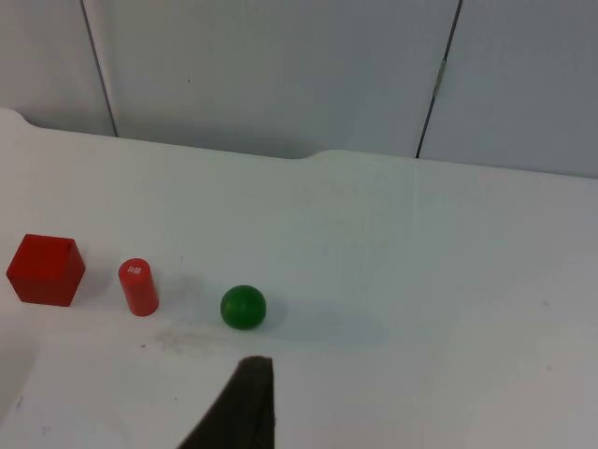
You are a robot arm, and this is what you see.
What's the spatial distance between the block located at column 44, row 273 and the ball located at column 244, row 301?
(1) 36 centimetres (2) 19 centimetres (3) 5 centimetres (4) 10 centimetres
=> 2
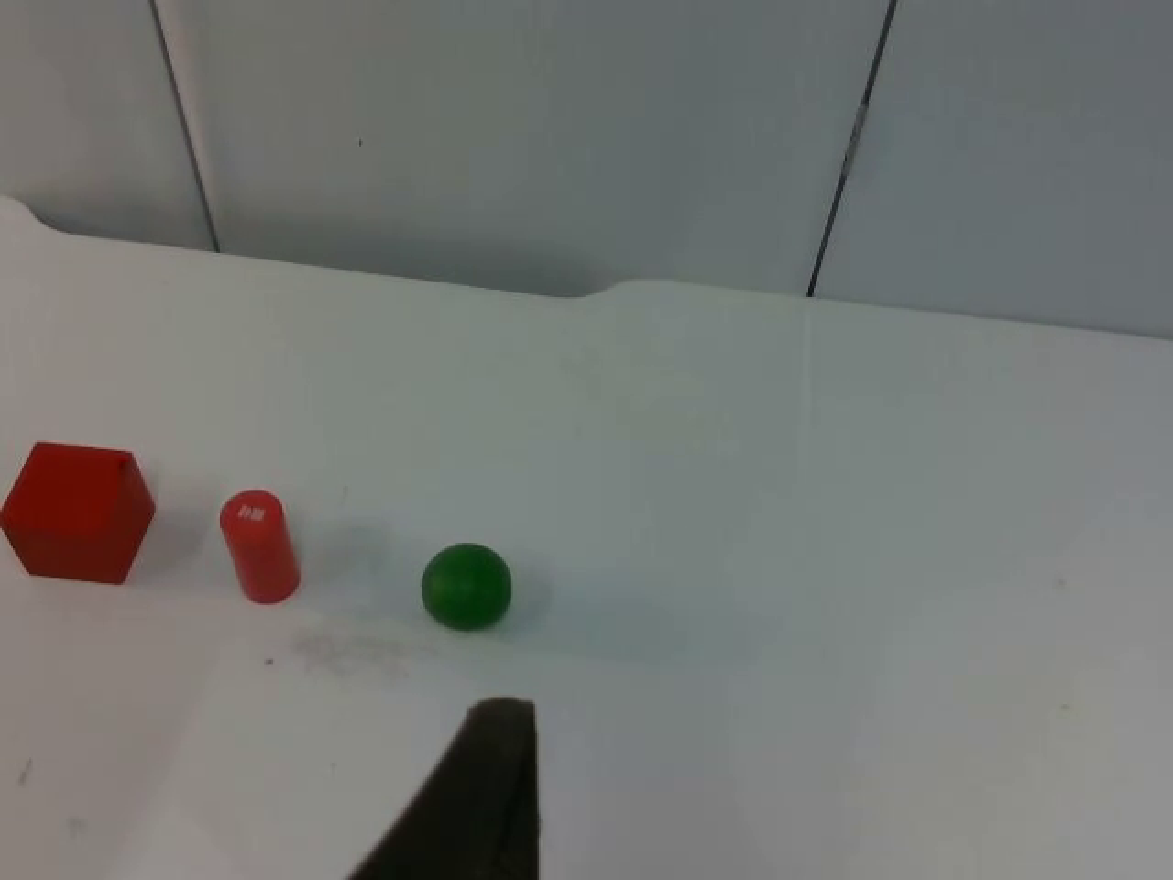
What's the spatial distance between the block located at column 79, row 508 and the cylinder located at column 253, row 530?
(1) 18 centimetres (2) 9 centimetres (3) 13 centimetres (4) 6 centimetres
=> 2
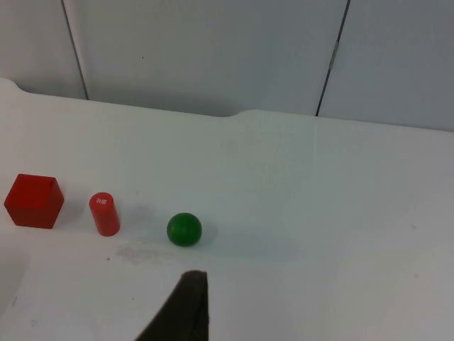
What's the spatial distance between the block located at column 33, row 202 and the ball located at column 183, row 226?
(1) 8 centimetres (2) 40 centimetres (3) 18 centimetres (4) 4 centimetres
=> 3
